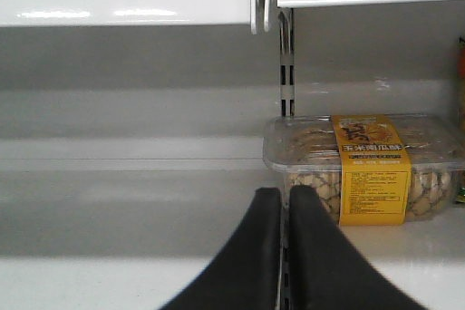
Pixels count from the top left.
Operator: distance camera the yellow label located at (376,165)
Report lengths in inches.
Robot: 18.6in
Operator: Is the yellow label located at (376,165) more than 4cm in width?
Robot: Yes
